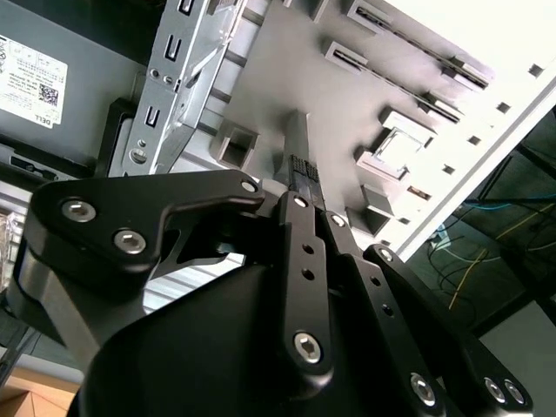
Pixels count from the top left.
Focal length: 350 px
What's the distance between the surface at [71, 277] and the surface at [181, 380]?
a) 0.050 metres b) 0.033 metres c) 0.074 metres
b) 0.033 metres
What distance separates the surface at [423, 297] from the surface at [158, 144]?
a) 0.091 metres b) 0.260 metres c) 0.154 metres
c) 0.154 metres
When you look at this picture and think about how far things are from the camera, which would you say is nearer, the surface at [380, 77] or the surface at [158, 144]?
a) the surface at [158, 144] b) the surface at [380, 77]
a) the surface at [158, 144]
In the actual world, the cpu at [402, 149] is how far from the surface at [339, 81]?
a) 0.095 metres b) 0.063 metres c) 0.216 metres d) 0.143 metres
a) 0.095 metres
Checking: how far is the surface at [380, 77] from the surface at [39, 393]?
a) 0.789 metres b) 1.145 metres
b) 1.145 metres
How much distance separates the camera from the surface at [181, 380]?
a) 0.106 metres b) 0.055 metres
b) 0.055 metres
Camera-to-surface at [339, 81] range?
a) 1.695 metres b) 0.983 metres c) 0.570 metres d) 0.330 metres
d) 0.330 metres
